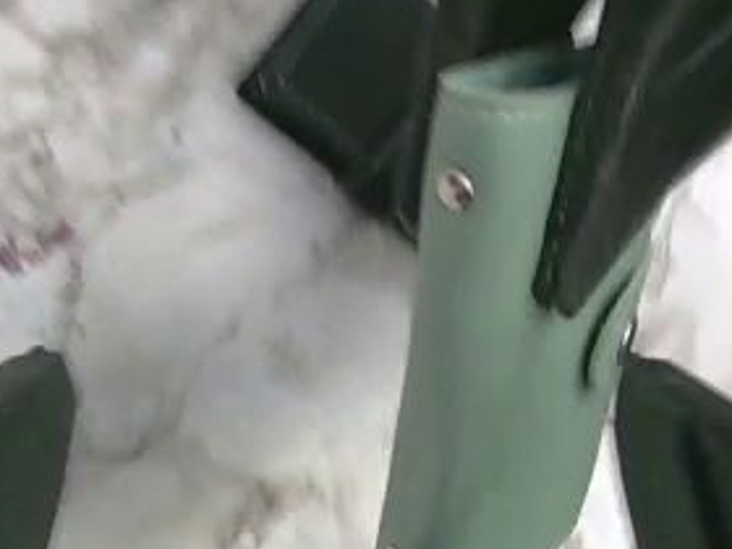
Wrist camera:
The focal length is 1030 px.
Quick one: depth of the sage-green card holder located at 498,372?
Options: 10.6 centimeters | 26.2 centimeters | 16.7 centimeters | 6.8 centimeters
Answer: 16.7 centimeters
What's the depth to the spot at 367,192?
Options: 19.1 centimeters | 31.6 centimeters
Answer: 31.6 centimeters
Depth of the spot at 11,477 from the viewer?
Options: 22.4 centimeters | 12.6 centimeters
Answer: 12.6 centimeters
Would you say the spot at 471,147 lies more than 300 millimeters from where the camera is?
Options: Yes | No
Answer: No
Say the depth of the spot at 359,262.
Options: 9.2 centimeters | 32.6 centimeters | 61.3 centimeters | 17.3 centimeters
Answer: 32.6 centimeters
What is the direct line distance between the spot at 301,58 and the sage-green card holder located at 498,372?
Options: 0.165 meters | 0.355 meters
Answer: 0.165 meters
